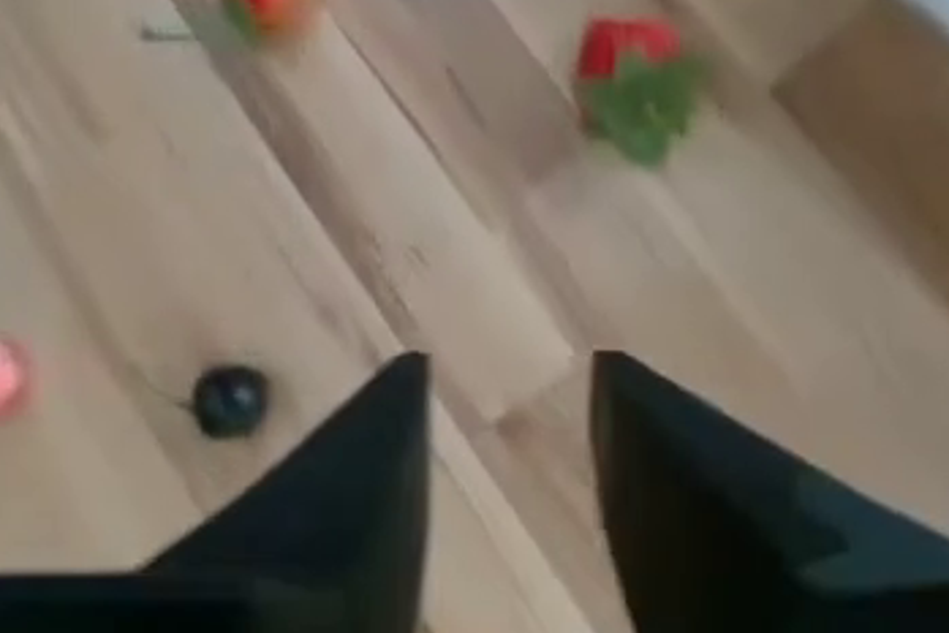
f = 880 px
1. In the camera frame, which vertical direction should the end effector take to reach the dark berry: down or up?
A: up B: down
B
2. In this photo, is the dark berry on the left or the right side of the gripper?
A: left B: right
A
